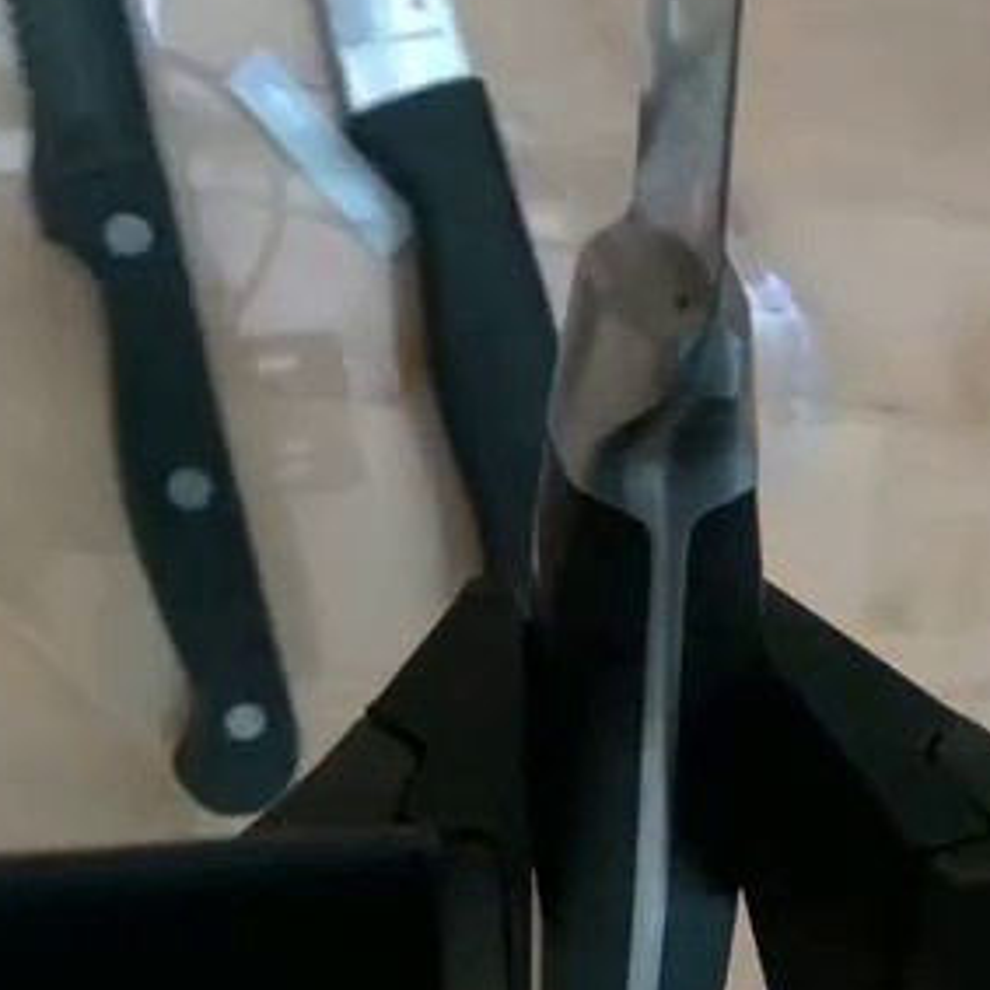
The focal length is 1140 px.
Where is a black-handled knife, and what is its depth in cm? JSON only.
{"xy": [421, 113], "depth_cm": 18.0}
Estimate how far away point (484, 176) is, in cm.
18.3
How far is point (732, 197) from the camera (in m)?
0.217
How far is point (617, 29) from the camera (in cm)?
20.1
